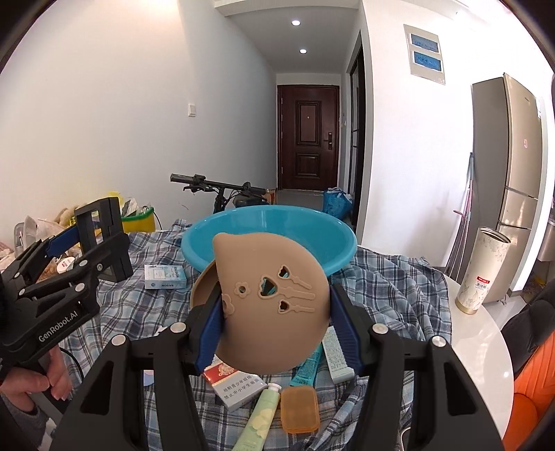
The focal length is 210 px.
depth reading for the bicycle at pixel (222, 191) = 0.95 m
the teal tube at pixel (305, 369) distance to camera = 0.23 m
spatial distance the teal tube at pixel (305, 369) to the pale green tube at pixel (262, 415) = 0.09 m
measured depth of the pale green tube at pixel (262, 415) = 0.17 m
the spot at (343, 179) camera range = 3.40 m
